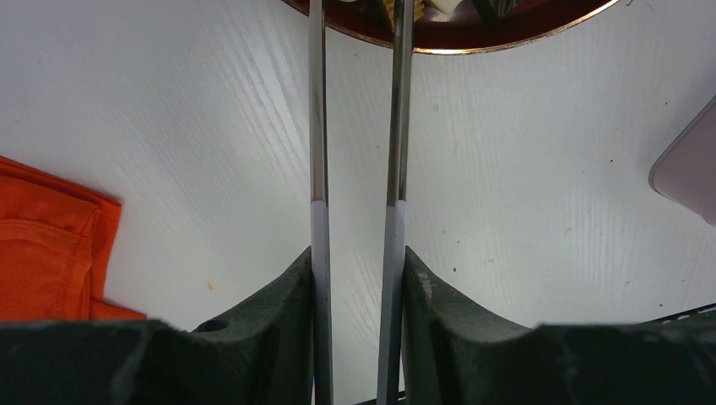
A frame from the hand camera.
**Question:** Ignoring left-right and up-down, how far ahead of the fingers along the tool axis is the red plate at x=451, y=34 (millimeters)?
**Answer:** 107 millimeters in the pointing direction.

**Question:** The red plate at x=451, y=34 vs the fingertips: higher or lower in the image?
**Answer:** The red plate at x=451, y=34 is higher in the image.

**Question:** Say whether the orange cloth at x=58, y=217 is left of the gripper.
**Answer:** Yes

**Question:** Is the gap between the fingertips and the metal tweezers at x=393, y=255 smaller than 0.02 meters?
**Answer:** No

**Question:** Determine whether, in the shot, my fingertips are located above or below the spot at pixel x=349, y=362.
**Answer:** In the shot, the fingertips are above the spot at pixel x=349, y=362.

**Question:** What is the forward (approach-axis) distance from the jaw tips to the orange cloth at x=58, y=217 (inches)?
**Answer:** That'd be 1.9 inches.

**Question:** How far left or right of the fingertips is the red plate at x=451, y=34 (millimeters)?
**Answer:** Probably 48 millimeters to the right.

